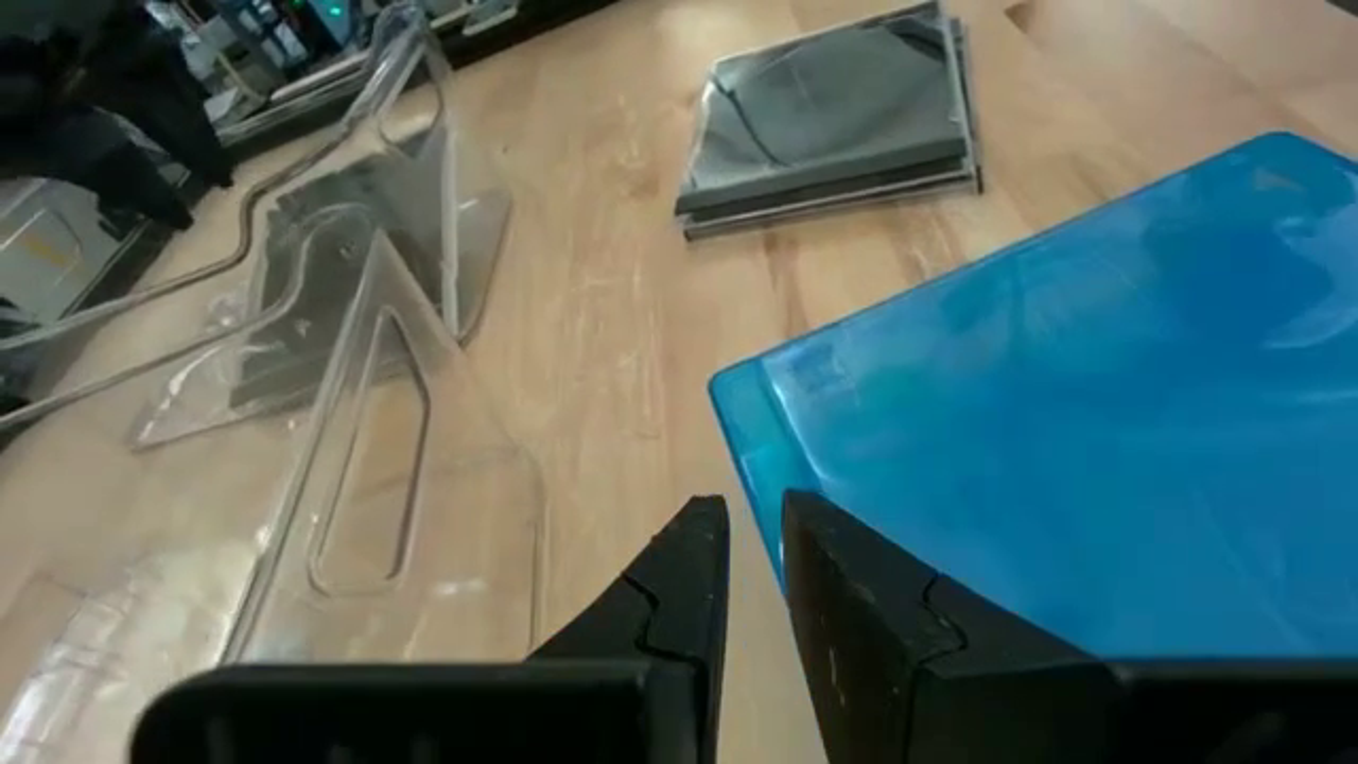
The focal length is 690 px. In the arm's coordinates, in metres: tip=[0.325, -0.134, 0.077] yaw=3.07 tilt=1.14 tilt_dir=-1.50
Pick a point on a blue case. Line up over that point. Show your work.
Blue case: pixel (1072, 417)
Spot straight below the gripper: (826, 696)
Offset right in the image: about 0.067 m
Offset up in the image: about 0.040 m
Image right, in the arm's axes = (cos(yaw), sin(yaw)) = (cos(3.07), sin(3.07)) = (-0.997, 0.072)
Image up, in the arm's axes = (-sin(yaw), cos(yaw)) = (-0.072, -0.997)
Move = offset right * image right + offset up * image up = 0.067 * (-0.997, 0.072) + 0.040 * (-0.072, -0.997) = (-0.070, -0.035) m
Target = tip + move = (0.325, -0.134) + (-0.070, -0.035) = (0.255, -0.169) m
Length of the move = sqrt((-0.070)^2 + (-0.035)^2) = 0.078 m
Lined up already (within 0.02 m)? 0.078 >= 0.02, so no
